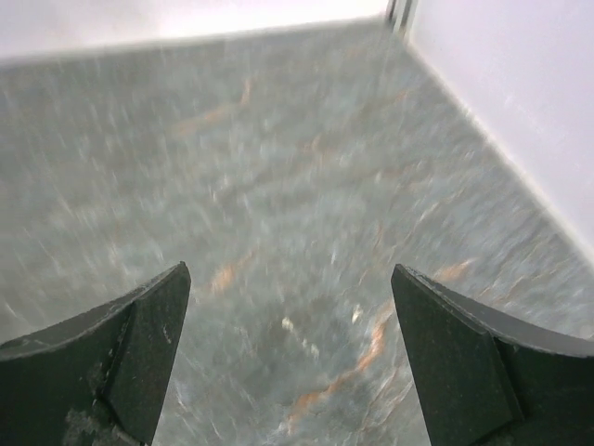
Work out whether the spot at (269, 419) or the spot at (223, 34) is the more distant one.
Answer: The spot at (223, 34).
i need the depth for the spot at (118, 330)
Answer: It's 9.1 centimetres away.
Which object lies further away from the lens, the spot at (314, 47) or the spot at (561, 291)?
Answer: That would be the spot at (314, 47).
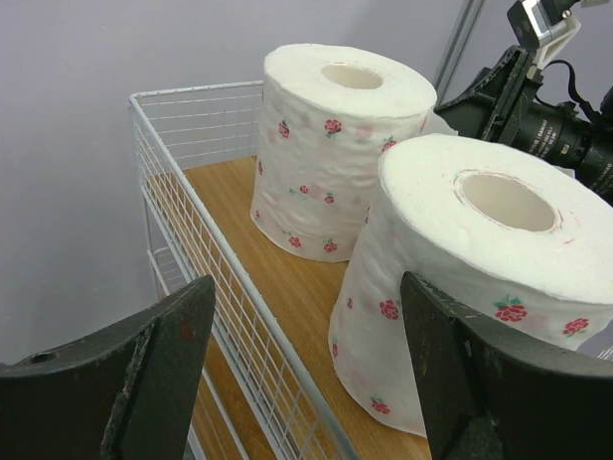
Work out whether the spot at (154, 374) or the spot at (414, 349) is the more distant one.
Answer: The spot at (414, 349).
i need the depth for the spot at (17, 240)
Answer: It's 46.5 centimetres away.
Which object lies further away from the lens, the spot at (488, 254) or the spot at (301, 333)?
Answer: That would be the spot at (301, 333).
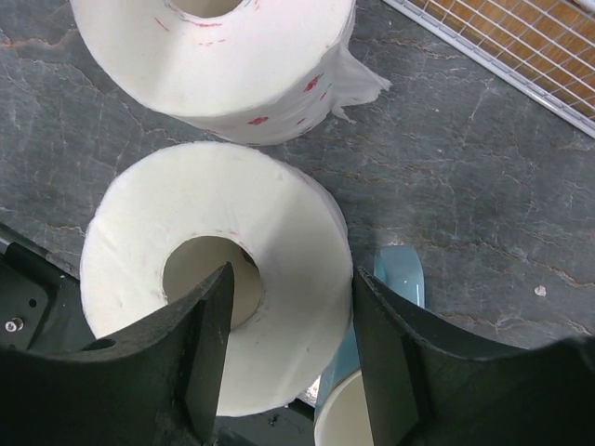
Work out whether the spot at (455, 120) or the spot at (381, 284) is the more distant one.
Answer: The spot at (455, 120).
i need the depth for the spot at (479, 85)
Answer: It's 22.8 centimetres away.
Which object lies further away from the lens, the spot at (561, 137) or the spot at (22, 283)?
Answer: That would be the spot at (22, 283).
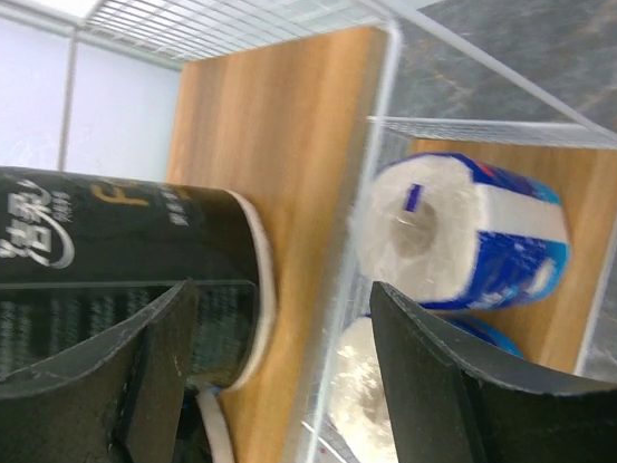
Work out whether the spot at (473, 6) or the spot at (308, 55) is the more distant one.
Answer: The spot at (473, 6).
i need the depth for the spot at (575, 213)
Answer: It's 31.9 centimetres away.
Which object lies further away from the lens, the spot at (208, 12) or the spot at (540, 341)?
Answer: That would be the spot at (540, 341).
